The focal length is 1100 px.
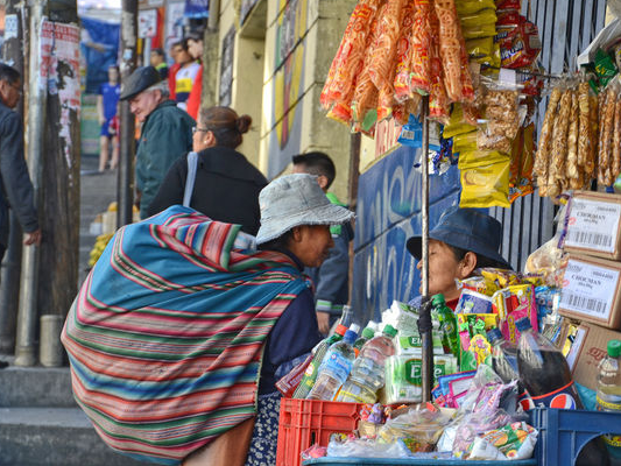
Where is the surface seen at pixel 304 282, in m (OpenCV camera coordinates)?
(-0.02, 0.17, 3.81)

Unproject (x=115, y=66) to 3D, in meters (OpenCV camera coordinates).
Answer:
(-4.33, -3.70, 24.57)

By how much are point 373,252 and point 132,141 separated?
3.95 metres

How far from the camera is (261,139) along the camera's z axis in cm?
1385

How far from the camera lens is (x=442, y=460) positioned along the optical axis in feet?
8.95

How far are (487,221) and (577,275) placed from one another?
1.37 meters

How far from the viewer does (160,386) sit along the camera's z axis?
12.0 feet

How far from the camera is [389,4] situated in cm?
361

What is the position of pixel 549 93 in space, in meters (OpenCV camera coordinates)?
(0.82, -0.48, 3.77)

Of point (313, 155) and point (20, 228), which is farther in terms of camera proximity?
point (20, 228)

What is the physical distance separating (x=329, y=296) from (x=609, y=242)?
4.21 meters

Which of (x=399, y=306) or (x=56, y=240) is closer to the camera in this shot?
(x=399, y=306)

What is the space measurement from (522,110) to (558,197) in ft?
1.21

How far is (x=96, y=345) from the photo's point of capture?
12.0 ft

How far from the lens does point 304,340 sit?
3701 mm

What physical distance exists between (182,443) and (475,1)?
1787 mm

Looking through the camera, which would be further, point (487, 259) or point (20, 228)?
point (20, 228)

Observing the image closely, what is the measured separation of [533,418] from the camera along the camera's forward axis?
111 inches

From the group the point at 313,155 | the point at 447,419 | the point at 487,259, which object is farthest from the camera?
the point at 313,155

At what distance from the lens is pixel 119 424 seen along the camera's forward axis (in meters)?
3.69

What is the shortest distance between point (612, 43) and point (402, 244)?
377 cm

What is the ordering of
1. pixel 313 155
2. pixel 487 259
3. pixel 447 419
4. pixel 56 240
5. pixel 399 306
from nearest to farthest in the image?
1. pixel 447 419
2. pixel 399 306
3. pixel 487 259
4. pixel 313 155
5. pixel 56 240

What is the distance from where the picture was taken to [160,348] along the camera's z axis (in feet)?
11.9
